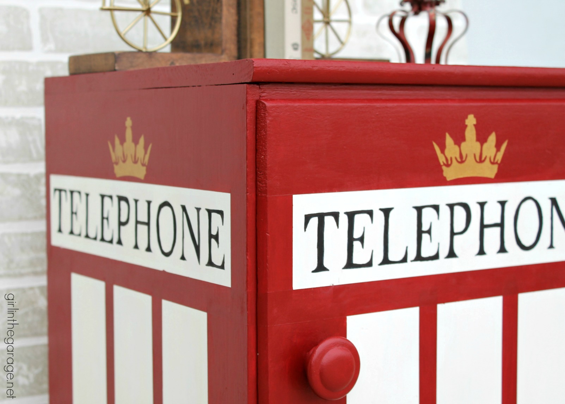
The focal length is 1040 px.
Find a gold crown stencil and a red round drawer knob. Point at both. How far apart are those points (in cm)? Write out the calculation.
Gold crown stencil: at (470, 154), depth ≈ 69.5 cm
Red round drawer knob: at (332, 368), depth ≈ 63.9 cm
Offset across the image ≈ 16.4 cm
Depth offset = 69.5 - 63.9 = 5.6 cm
Distance = √(offset across the image² + depth offset²) = √(16.4² + 5.6²) = 17.3 cm
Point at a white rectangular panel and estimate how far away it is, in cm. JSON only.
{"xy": [129, 230], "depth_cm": 74.3}
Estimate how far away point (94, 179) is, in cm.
78.0
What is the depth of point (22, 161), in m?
0.964
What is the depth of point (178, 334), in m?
0.702
